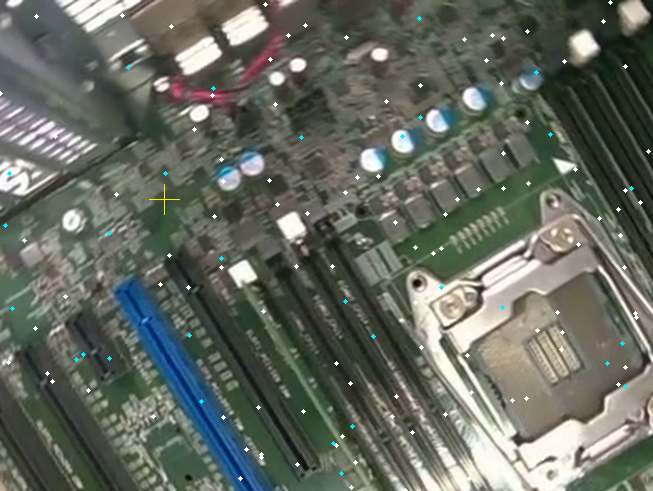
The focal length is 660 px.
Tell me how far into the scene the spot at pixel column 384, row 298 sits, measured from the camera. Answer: Approximately 233 mm.
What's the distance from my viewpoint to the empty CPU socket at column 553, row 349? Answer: Approximately 232 mm.
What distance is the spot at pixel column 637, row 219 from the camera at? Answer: Approximately 231 mm.
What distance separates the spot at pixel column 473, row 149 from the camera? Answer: Approximately 237 mm.
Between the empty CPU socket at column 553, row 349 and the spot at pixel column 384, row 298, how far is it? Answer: Approximately 64 mm.
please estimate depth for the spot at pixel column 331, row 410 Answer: Approximately 233 mm.
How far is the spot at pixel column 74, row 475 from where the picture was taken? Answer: Approximately 236 mm.
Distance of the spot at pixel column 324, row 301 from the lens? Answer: Approximately 232 mm.
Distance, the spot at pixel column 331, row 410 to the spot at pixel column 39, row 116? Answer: Approximately 133 mm.
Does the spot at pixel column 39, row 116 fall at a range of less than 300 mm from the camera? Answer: Yes.
